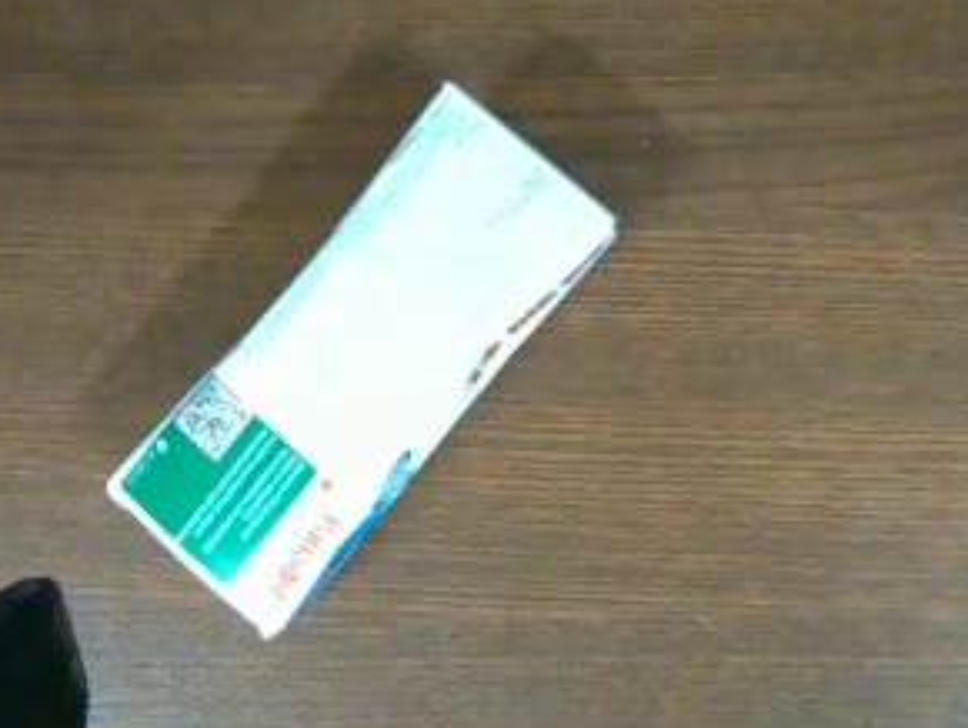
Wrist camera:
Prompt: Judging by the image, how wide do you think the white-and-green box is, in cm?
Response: roughly 4.7 centimetres

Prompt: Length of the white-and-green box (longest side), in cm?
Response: roughly 11.7 centimetres

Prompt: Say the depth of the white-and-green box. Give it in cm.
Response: roughly 23.4 centimetres

